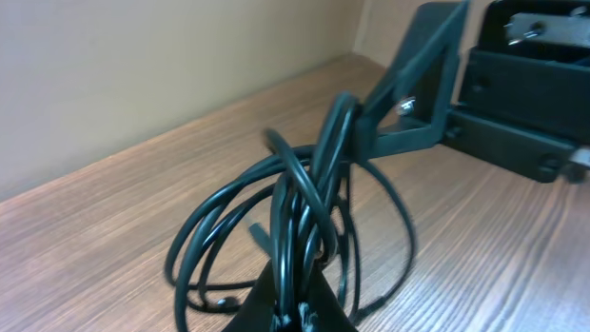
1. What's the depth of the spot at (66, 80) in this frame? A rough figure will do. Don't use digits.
Forty-seven centimetres.
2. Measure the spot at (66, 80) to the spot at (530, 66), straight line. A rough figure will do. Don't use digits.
Fifty-eight centimetres.
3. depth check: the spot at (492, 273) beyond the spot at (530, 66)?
Yes.
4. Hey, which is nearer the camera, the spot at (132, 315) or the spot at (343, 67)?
The spot at (132, 315).
